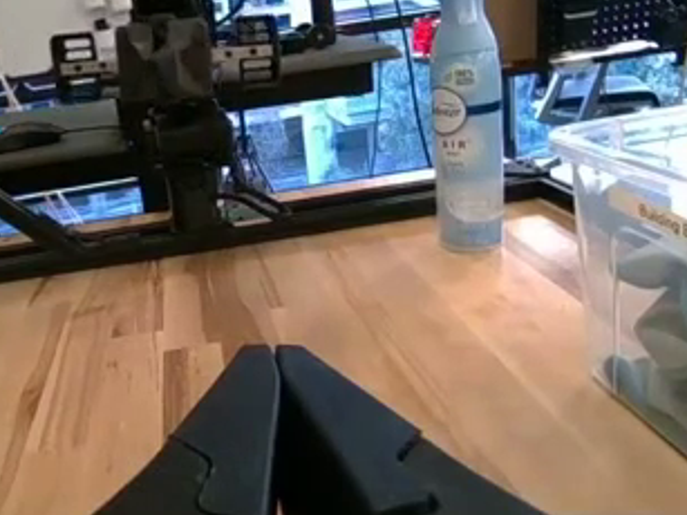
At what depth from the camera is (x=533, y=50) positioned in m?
2.238

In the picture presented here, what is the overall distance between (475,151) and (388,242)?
0.423 feet

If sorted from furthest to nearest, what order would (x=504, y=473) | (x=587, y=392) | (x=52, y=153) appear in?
1. (x=52, y=153)
2. (x=587, y=392)
3. (x=504, y=473)

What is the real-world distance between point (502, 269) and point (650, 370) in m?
0.240

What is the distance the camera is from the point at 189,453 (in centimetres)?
6.9

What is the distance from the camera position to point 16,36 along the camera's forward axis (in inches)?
122.02

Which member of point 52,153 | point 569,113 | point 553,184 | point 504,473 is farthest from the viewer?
point 569,113

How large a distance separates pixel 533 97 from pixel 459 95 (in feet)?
6.983

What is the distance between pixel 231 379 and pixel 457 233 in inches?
23.96

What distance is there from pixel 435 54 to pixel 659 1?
1.936 meters

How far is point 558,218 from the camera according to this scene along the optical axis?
2.500 feet

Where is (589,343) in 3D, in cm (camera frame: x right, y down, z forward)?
(14.5, 5.2, 47.4)

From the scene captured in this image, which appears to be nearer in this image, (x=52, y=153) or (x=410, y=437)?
(x=410, y=437)

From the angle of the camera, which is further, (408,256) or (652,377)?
(408,256)

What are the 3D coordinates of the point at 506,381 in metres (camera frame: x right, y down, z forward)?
(0.097, 0.076, 0.473)

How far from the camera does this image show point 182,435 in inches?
2.88

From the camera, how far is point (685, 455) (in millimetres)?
397

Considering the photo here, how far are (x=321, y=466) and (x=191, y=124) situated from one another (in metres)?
0.660

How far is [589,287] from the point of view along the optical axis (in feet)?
1.492

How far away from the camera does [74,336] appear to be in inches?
22.77

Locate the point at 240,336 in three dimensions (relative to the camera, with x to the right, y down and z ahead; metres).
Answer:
(-0.081, 0.061, 0.558)

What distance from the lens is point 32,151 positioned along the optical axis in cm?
106.7

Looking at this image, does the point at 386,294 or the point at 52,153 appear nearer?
the point at 386,294
